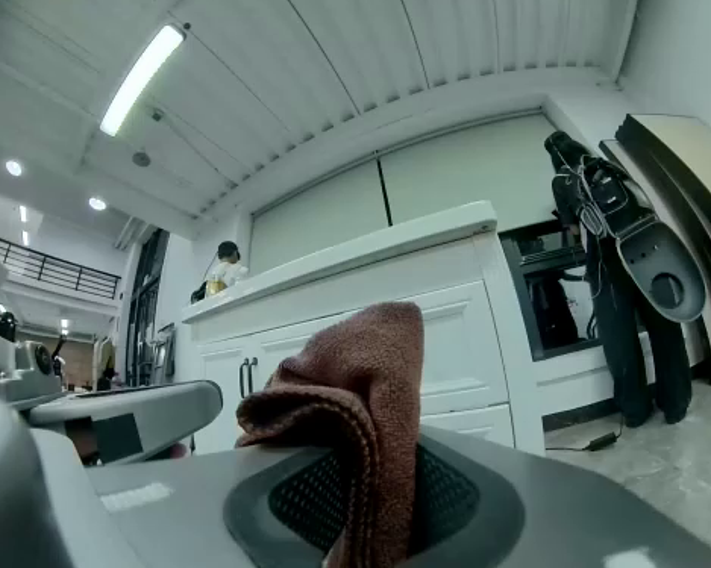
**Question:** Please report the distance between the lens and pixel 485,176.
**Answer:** 163.2 cm

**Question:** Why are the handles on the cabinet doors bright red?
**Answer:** The handles on the cabinet doors are actually black, not red.

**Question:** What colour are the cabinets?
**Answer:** White

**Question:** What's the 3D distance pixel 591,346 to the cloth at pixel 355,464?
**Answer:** 164.6 cm

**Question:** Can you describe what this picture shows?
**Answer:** A wide-angle indoor view shows a folded towel in front of a run of cabinets, with a person standing on the right and another in the background on the left.

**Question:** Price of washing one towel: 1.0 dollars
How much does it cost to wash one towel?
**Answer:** Washing one towel costs 1.0 dollars.

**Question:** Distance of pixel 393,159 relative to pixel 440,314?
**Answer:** 217.4 cm

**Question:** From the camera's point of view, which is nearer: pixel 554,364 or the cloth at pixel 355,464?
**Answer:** the cloth at pixel 355,464

